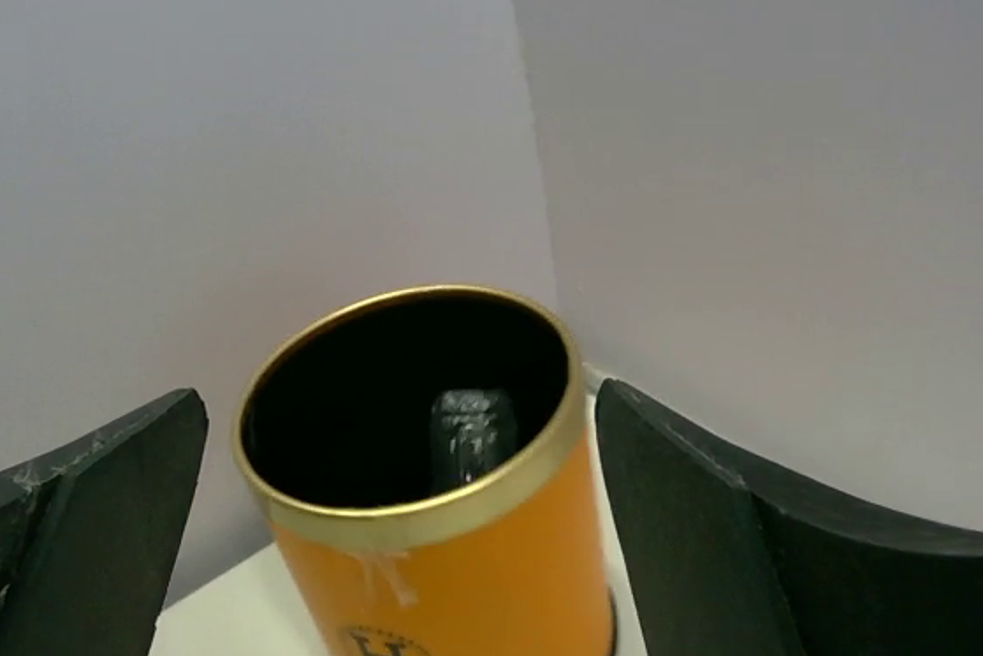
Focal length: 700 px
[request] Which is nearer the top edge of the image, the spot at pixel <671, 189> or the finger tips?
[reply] the spot at pixel <671, 189>
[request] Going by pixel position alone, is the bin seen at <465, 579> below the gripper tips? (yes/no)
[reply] yes
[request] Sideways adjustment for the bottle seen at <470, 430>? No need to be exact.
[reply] 4 centimeters right
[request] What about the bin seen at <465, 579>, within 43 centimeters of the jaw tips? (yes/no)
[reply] yes
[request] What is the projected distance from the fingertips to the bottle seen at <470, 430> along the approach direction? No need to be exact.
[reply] 18 centimeters
